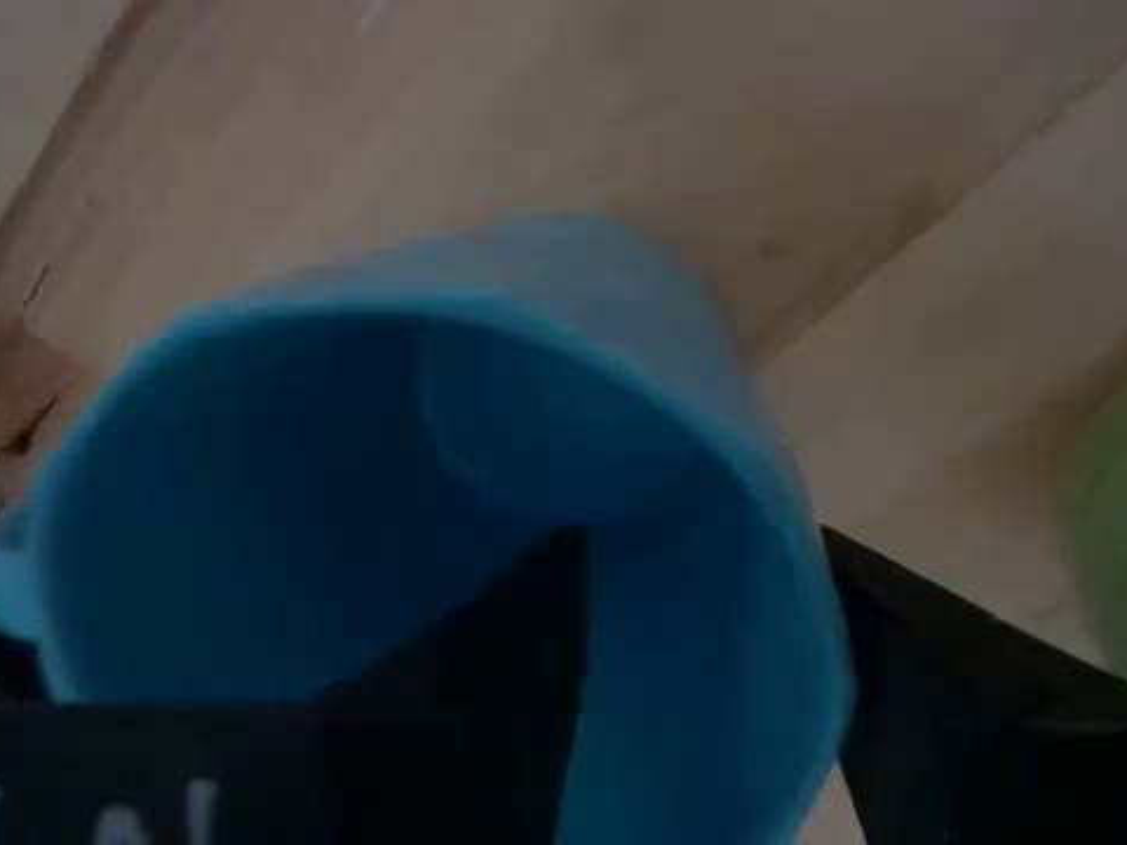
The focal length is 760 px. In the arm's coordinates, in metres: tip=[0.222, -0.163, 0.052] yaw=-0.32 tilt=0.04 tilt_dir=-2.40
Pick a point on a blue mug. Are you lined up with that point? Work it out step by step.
Blue mug: at (475, 388)
Spot straight below the gripper: (681, 399)
Error right in the image ≈ -0.043 m
Error up in the image ≈ 0.008 m
Image right, in the arm's axes = (cos(yaw), sin(yaw)) = (cos(-0.32), sin(-0.32)) = (0.949, -0.315)
Image up, in the arm's axes = (-sin(yaw), cos(yaw)) = (0.315, 0.949)
Move = error right · image right + error up · image up = -0.043 · (0.949, -0.315) + 0.008 · (0.315, 0.949) = (-0.038, 0.021) m
New position = tip + move = (0.222, -0.163) + (-0.038, 0.021) = (0.184, -0.142) m
Length of the move = √((-0.038)² + 0.021²) = 0.043 m
Lined up (within 0.02 m)? 0.043 ≥ 0.02, so no
